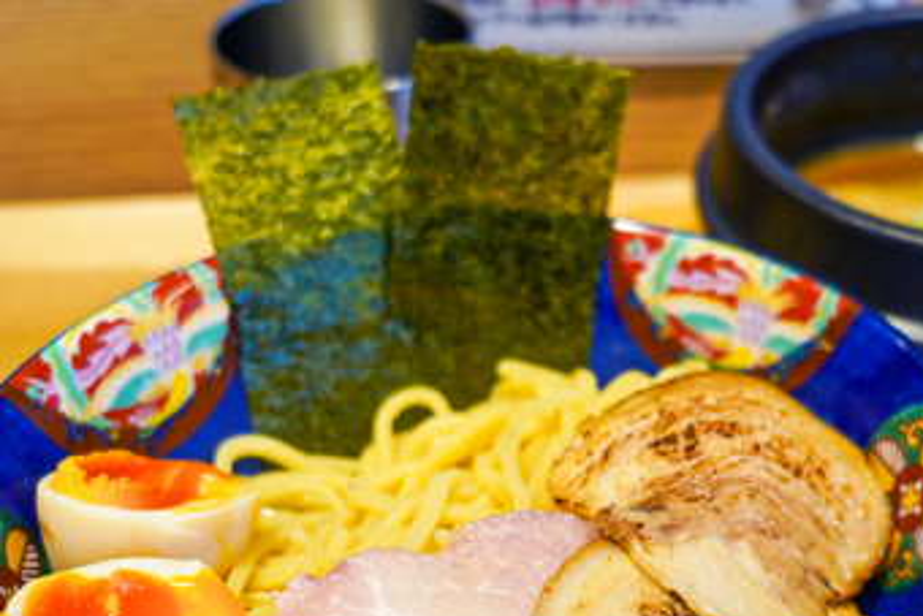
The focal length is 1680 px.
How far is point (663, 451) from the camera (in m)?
0.40
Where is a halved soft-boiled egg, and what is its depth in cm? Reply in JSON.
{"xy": [142, 511], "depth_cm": 36.6}
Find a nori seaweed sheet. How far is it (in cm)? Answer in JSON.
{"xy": [305, 245], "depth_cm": 42.4}
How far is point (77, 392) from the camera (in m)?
0.39
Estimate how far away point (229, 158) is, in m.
0.41
